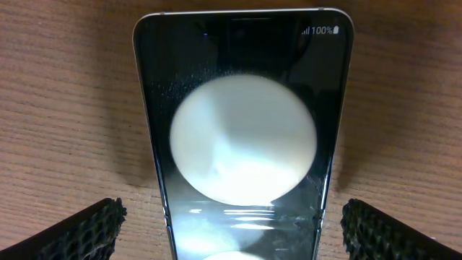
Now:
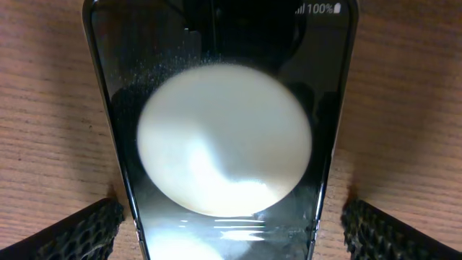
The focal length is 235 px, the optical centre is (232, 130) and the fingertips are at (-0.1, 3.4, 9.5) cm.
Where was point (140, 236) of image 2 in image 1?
[167, 222]
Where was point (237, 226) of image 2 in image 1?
[252, 215]
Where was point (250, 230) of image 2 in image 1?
[263, 219]
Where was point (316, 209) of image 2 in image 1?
[321, 200]
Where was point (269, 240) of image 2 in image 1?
[280, 229]
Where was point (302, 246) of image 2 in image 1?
[309, 235]
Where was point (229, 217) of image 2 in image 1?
[245, 205]
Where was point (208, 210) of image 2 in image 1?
[227, 199]
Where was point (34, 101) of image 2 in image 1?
[86, 105]
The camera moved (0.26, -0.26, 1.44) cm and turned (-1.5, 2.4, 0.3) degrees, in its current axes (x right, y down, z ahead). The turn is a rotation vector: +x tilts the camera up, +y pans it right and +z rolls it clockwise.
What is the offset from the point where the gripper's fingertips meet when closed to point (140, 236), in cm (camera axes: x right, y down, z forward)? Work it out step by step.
Same point in image 1: (167, 222)
Lens distortion: small
Without the rotation = (167, 222) rotated by (1.5, -2.4, -0.3) degrees = (157, 216)
Shift in y = 216 - 236 = -20 px
Pixels from centre = 216 - 130 = 86 px
Depth = (focal length * move down - pixels from centre * move ahead) / shift = (235 * (-0.26) - 86 * 1.44) / (-20) = (-61.1 - 123.84) / (-20) = -184.94 / (-20) = 9.2 cm
Right of the camera = (x - centre x) * depth / focal length = (140 - 232) * 9.2 / 235 = -3.6 cm
Down from the camera = (y - centre y) * depth / focal length = (236 - 130) * 9.2 / 235 = 4.1 cm
From the fingertips = (right, down, depth) - fingertips = (-3.6, 4.1, 9.2) - (-0.1, 3.4, 9.5) = (-3.5, 0.7, -0.3) cm
Between the fingers? maybe
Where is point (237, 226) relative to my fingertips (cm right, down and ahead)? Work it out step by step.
Same point in image 1: (252, 215)
Lens distortion: small
Without the rotation = (252, 215) rotated by (1.5, -2.4, -0.3) degrees = (242, 208)
Shift in y = 208 - 226 = -18 px
Pixels from centre = 208 - 130 = 78 px
Depth = (focal length * move down - pixels from centre * move ahead) / shift = (235 * (-0.26) - 78 * 1.44) / (-18) = (-61.1 - 112.32) / (-18) = -173.42 / (-18) = 9.6 cm
Right of the camera = (x - centre x) * depth / focal length = (237 - 232) * 9.6 / 235 = 0.2 cm
Down from the camera = (y - centre y) * depth / focal length = (226 - 130) * 9.6 / 235 = 3.9 cm
From the fingertips = (right, down, depth) - fingertips = (0.2, 3.9, 9.6) - (-0.1, 3.4, 9.5) = (0.3, 0.5, 0.1) cm
Between the fingers? yes
